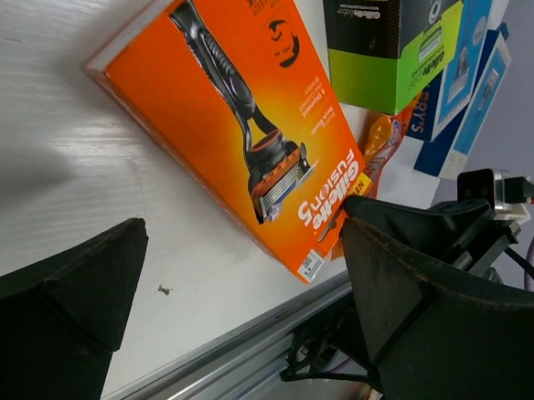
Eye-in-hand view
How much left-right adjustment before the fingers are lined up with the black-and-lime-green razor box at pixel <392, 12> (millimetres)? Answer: The lateral offset of the black-and-lime-green razor box at pixel <392, 12> from the gripper fingertips is 85 mm to the right.
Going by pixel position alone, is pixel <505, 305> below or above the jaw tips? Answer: In the shot, pixel <505, 305> is below the jaw tips.
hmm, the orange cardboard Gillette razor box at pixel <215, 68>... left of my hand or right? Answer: In the photo, the orange cardboard Gillette razor box at pixel <215, 68> is found to the left of the gripper.
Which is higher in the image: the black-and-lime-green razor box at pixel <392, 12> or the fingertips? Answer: The black-and-lime-green razor box at pixel <392, 12> is higher in the image.
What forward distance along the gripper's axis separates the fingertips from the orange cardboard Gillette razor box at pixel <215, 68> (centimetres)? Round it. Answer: Along where the gripper points, the separation between its tips and the orange cardboard Gillette razor box at pixel <215, 68> is 5 cm.
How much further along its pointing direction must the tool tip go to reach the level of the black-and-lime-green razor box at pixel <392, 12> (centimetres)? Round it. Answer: Projected onto the approach axis, the distance from the fingertips to the black-and-lime-green razor box at pixel <392, 12> comes to 13 cm.
